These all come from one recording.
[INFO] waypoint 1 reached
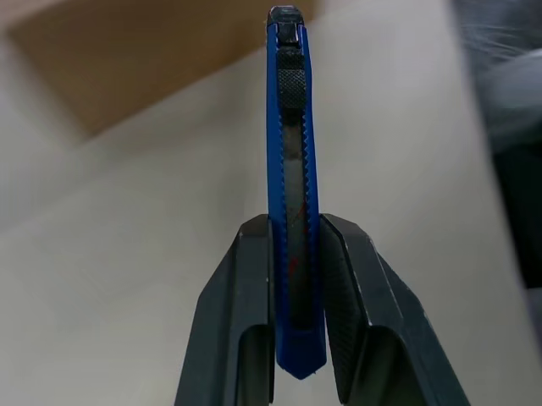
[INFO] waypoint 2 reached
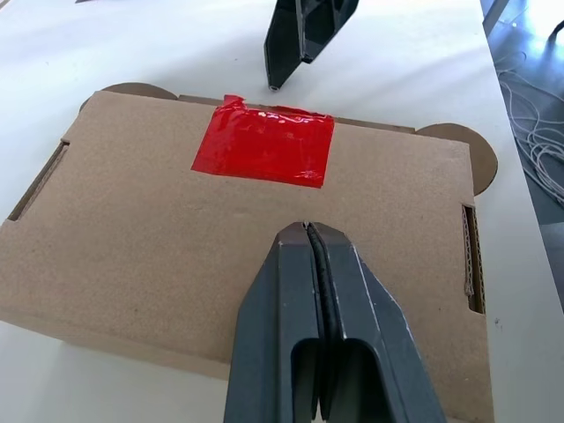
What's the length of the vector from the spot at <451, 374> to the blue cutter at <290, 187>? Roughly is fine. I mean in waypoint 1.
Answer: The distance from the spot at <451, 374> to the blue cutter at <290, 187> is 2 inches.
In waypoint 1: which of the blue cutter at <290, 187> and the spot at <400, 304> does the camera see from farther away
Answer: Comparing the blue cutter at <290, 187> with the spot at <400, 304>, the object at greater depth is the blue cutter at <290, 187>.
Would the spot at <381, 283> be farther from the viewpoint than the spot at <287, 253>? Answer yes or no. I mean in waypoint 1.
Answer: no
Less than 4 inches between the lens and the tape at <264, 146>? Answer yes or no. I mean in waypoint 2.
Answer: no
